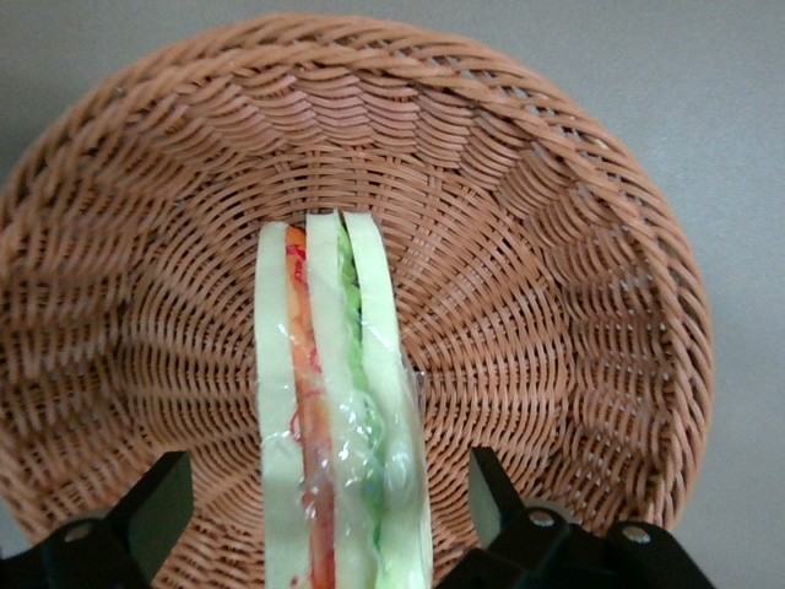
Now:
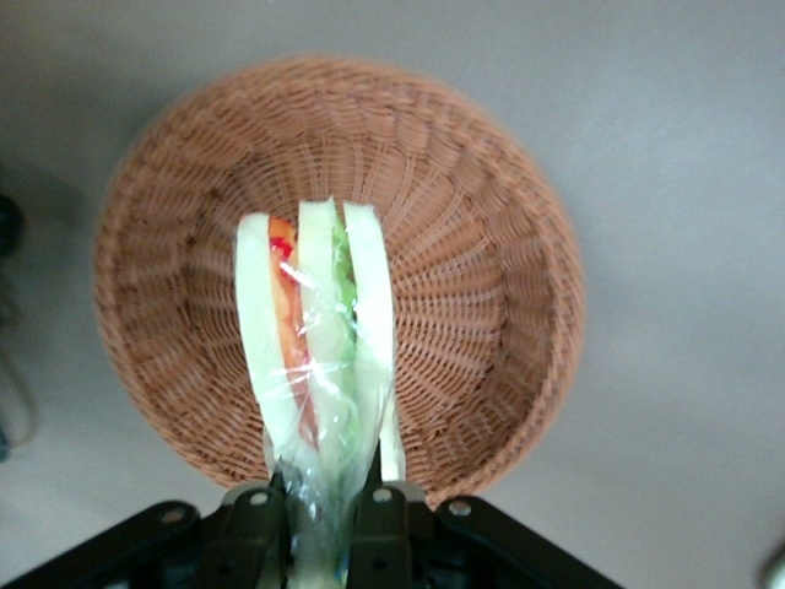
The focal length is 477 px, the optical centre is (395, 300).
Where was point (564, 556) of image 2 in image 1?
on the gripper
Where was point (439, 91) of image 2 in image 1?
[492, 54]
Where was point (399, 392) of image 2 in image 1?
[432, 496]
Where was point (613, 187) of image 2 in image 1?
[717, 192]
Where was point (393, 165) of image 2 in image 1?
[411, 179]
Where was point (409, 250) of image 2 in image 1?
[441, 301]
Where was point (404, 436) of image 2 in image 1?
[439, 552]
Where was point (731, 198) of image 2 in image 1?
out of view
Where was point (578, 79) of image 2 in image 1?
[664, 44]
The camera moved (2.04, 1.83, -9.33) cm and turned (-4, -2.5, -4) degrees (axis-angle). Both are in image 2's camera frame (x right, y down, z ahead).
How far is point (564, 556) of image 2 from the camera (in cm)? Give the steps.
Match in image 1: it moves with the camera, so can't triangulate
Depth: about 9.3 cm
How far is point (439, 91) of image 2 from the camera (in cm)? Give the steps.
Match in image 1: (492, 54)
Lens distortion: small
With the camera's turn undone = (492, 54) rotated by (4, 2.5, 4) degrees = (537, 16)
Shift in x = 537 - 439 = 98 px
Pixels from centre = 537 - 395 = 142 px
Depth = (focal length * move right - pixels from centre * move ahead) / shift = (477 * 2.04 - 142 * (-9.33)) / 98 = (973.08 - (-1324.86)) / 98 = 2297.94 / 98 = 23.4 cm
